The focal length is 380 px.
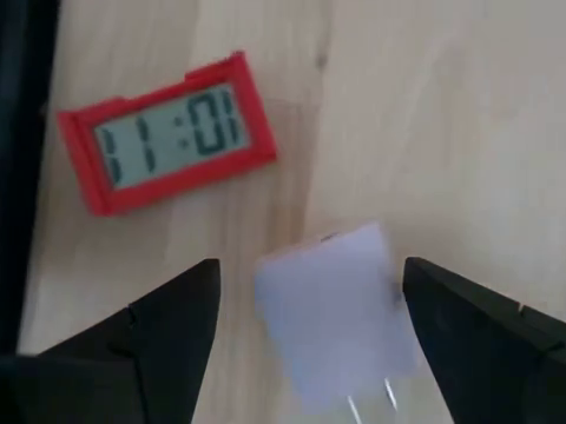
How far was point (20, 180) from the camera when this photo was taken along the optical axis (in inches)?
5.23

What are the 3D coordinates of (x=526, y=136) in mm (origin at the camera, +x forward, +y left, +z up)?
(132, -84, 26)

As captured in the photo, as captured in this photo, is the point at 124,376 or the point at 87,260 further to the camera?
the point at 87,260

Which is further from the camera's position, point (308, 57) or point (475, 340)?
point (308, 57)

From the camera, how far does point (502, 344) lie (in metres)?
0.067

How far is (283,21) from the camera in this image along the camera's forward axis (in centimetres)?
13.2

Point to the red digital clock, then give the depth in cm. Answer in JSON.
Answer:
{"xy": [168, 132], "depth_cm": 12.2}

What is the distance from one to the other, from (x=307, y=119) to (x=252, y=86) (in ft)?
0.077

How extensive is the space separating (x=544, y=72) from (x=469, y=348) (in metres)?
0.107

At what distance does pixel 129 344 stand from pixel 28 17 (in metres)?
0.130

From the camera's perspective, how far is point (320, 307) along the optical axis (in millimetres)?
108

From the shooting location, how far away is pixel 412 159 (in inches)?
5.23

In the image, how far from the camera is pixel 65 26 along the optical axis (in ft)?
0.438

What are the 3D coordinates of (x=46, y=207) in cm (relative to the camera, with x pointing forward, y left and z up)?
(13.6, 8.4, 0.1)

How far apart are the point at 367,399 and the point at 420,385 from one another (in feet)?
0.064

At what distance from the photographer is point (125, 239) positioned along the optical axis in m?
0.135

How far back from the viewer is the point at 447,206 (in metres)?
0.133

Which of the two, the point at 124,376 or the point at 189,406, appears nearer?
the point at 124,376
